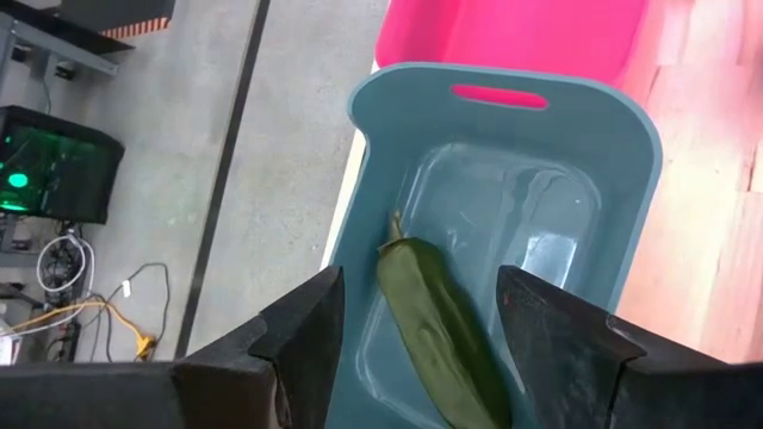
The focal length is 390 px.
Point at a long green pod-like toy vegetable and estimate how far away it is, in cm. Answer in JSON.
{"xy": [435, 322], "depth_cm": 21.0}
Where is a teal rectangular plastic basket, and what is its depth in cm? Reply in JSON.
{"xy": [620, 179], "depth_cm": 17.7}
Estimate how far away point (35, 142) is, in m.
1.758
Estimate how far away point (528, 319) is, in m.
0.087
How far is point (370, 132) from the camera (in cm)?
21.8
